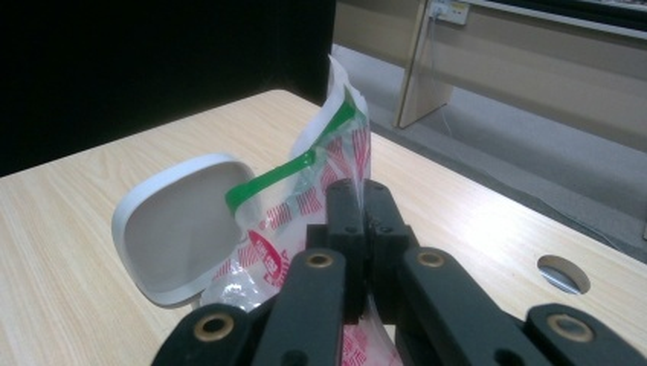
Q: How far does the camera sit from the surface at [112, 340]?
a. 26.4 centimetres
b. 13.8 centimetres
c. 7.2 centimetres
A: a.
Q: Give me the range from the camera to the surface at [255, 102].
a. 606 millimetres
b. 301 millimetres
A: a.
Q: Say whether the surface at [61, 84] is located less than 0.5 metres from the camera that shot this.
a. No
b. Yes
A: a.
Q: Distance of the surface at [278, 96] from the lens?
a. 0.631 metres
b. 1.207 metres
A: a.
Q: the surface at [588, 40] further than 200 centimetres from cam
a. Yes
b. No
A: b.
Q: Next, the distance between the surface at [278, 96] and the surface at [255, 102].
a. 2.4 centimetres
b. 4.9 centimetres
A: b.
